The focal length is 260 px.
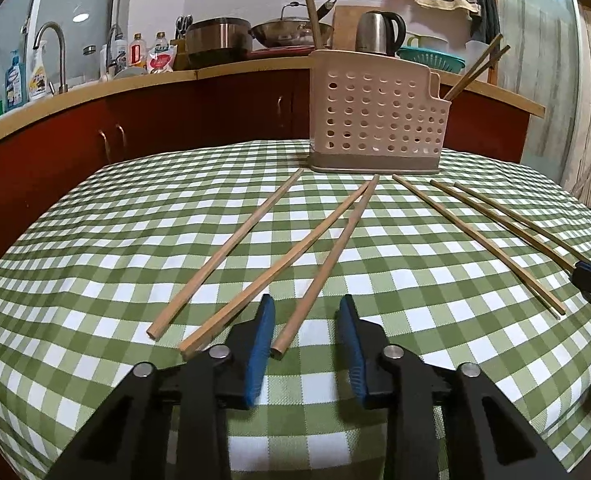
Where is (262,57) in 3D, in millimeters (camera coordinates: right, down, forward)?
(-122, -626, 723)

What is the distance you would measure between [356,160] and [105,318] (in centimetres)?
29.0

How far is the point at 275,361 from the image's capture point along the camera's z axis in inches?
4.15

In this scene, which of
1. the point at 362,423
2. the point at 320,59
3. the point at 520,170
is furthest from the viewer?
the point at 520,170

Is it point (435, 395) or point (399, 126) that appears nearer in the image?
point (435, 395)

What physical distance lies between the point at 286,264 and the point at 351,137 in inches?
7.47

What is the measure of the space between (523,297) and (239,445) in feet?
0.608

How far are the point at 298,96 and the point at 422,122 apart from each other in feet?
1.695

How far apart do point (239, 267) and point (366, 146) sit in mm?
213

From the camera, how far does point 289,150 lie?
38.1cm

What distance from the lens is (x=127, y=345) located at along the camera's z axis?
0.339 feet

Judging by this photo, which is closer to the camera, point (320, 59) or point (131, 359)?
point (131, 359)

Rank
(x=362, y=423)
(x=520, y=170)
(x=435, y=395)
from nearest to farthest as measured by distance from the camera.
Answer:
(x=435, y=395) < (x=362, y=423) < (x=520, y=170)

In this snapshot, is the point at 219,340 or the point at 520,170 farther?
the point at 520,170

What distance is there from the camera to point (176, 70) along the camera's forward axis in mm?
876

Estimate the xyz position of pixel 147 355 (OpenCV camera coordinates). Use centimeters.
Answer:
(-7.2, 5.5, 10.0)

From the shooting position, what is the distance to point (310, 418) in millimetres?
82

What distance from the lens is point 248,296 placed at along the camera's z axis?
134 mm

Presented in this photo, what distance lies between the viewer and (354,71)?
22.9 centimetres

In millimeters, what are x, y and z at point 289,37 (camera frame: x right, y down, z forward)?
(-31, -727, 719)

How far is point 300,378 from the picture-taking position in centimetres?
9.8

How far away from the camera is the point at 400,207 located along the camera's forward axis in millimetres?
225

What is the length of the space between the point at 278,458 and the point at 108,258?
17.6 cm
